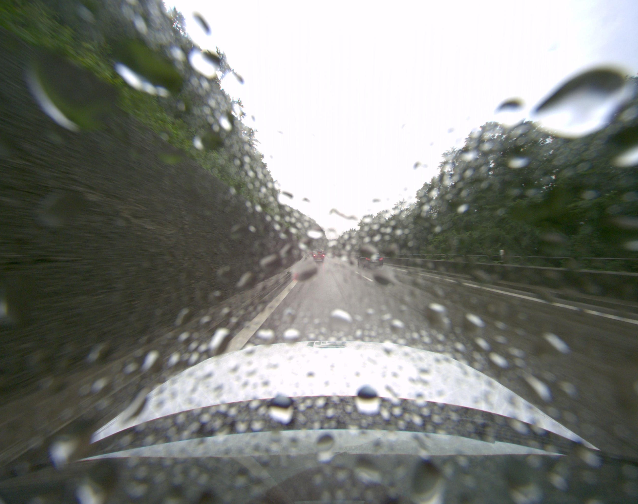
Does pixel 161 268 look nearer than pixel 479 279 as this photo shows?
Yes

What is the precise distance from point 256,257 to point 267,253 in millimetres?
2500

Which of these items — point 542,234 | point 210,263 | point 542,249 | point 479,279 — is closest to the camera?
point 210,263

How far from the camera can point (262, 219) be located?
15.1 metres

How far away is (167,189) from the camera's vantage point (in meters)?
5.68

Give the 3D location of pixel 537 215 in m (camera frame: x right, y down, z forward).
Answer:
(17.40, -2.81, 19.40)

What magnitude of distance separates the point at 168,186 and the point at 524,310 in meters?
9.24

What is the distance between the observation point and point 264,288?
940 centimetres

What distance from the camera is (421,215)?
169 feet

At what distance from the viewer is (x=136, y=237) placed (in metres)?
4.25

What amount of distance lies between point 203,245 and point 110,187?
2.76m

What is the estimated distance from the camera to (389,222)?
6760cm

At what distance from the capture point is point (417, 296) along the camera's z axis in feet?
26.2

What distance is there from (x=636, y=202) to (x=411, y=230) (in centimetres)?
4286

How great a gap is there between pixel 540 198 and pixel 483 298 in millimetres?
16805

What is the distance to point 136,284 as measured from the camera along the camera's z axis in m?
3.97

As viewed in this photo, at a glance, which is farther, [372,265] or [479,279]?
[372,265]

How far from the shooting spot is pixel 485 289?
9.35m

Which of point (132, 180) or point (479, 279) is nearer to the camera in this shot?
point (132, 180)

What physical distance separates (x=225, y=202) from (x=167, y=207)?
4.28 meters

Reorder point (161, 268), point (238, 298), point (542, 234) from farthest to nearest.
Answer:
point (542, 234) → point (238, 298) → point (161, 268)

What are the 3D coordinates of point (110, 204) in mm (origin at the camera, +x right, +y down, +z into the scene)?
(-3575, -765, 4009)

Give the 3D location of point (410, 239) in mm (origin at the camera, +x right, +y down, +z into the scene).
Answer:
(19211, -2541, 52936)
